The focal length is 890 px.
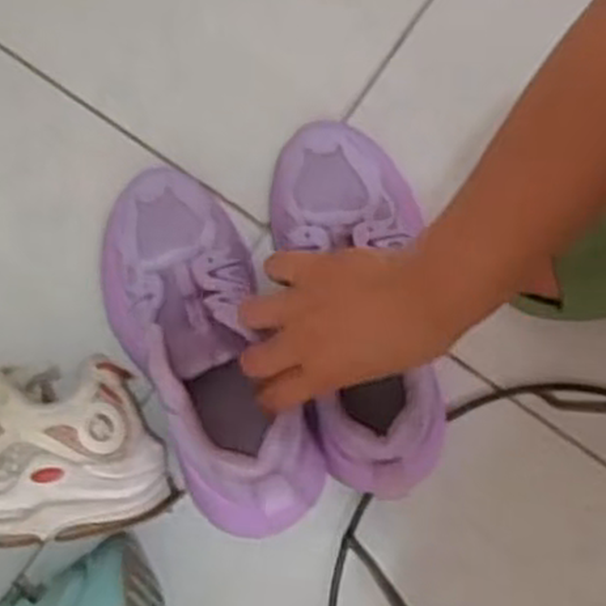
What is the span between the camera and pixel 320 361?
0.51m

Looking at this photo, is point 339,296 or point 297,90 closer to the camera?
point 339,296

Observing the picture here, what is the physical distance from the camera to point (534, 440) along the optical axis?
2.099 feet

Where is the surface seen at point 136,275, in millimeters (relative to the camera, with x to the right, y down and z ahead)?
(-111, -19, 589)

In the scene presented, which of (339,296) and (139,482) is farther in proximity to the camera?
(139,482)

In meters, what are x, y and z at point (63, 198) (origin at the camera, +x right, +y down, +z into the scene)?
(-0.179, -0.078, 0.653)

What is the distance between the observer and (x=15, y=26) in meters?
0.65

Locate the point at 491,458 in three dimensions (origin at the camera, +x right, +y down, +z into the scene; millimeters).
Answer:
(130, 107, 637)

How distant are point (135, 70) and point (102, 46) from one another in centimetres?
3.1

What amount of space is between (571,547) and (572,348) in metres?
0.14

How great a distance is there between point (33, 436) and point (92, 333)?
4.52 inches

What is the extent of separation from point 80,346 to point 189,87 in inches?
8.20

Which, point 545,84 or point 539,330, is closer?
point 545,84

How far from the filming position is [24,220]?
65.5 cm

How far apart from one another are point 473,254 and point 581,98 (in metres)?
0.10

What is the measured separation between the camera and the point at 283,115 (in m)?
0.66

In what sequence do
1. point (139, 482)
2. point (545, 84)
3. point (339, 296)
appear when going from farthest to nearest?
point (139, 482)
point (339, 296)
point (545, 84)

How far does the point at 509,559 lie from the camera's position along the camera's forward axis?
2.084 ft

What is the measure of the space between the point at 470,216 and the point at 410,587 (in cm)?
30.3

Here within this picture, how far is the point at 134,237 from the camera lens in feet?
1.94

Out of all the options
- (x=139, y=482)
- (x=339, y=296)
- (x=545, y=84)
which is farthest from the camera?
(x=139, y=482)

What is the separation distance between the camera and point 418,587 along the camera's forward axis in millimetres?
626

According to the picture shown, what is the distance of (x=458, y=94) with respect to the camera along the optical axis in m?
0.66
